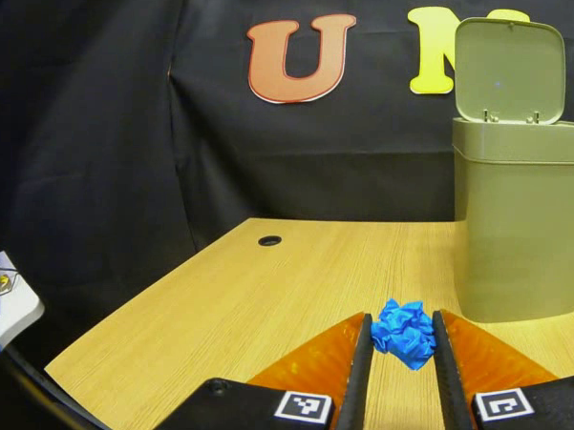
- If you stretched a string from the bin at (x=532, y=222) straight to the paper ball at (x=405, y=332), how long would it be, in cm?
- 21.5 cm.
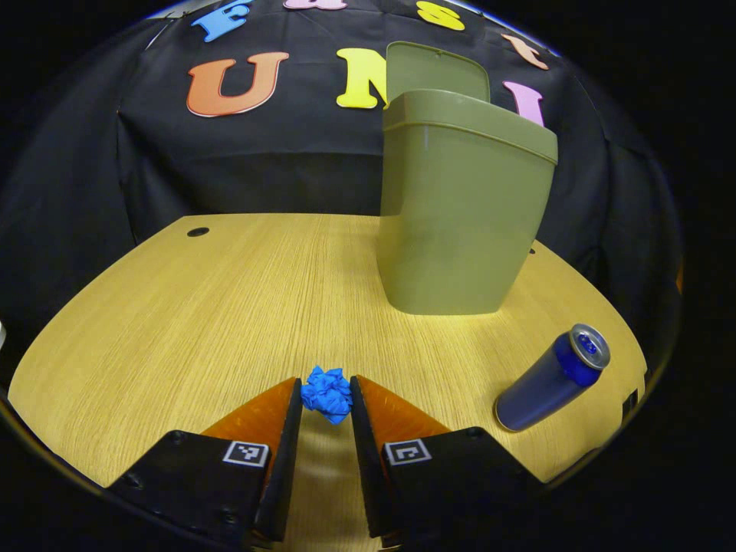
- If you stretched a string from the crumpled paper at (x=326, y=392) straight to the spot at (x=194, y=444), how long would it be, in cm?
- 8.1 cm.
